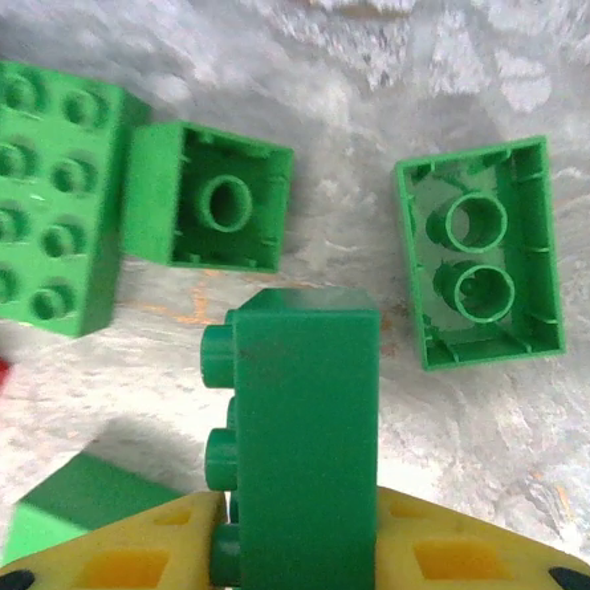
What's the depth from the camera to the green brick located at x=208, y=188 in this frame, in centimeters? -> About 11.9 cm from the camera.
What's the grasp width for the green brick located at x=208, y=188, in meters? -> I'd estimate 0.040 m.
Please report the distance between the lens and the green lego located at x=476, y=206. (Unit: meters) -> Looks like 0.124 m.
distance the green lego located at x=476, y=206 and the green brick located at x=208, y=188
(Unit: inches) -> Around 2.5 in, point to point.
